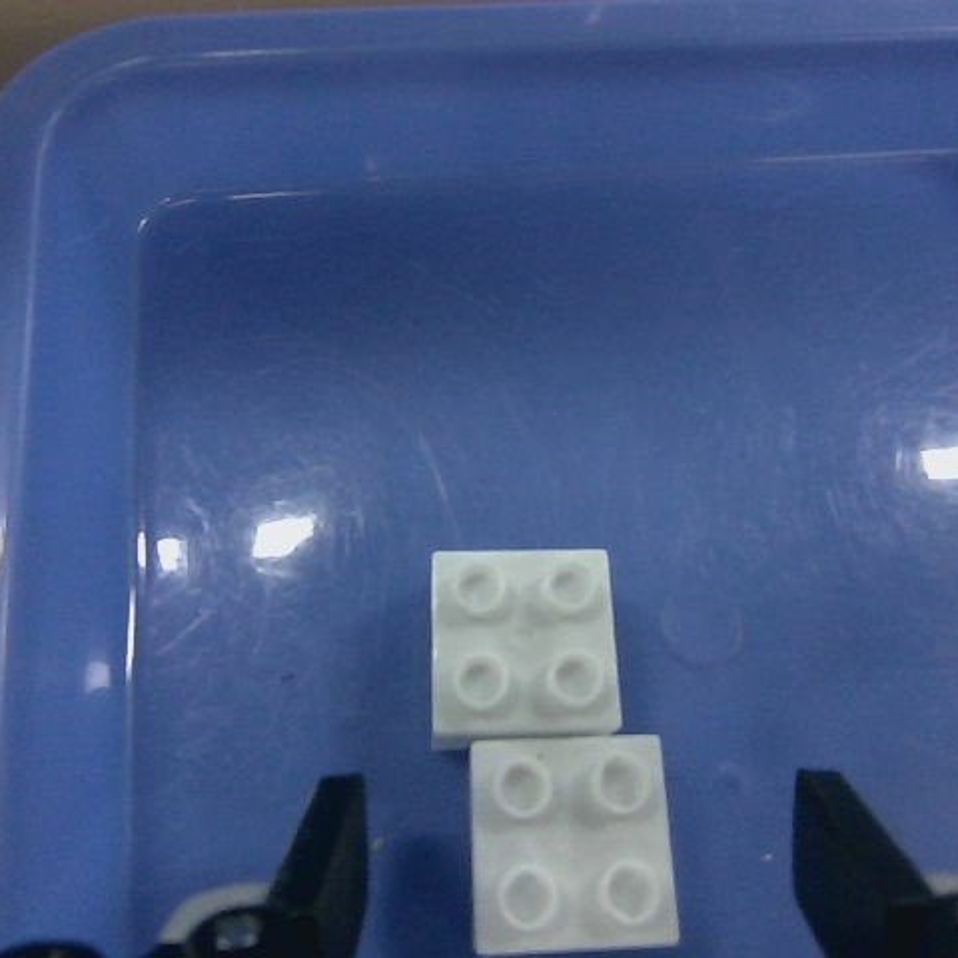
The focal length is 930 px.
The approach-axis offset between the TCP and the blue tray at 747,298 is 6.9 centimetres.
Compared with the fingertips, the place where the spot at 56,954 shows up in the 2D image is lower.
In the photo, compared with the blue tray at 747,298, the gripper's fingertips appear lower.
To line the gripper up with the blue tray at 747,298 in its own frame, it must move 9.3 centimetres up.
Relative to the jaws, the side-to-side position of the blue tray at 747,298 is 4.4 centimetres right.
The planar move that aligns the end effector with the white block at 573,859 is 0.1 centimetres left and 0.2 centimetres down.
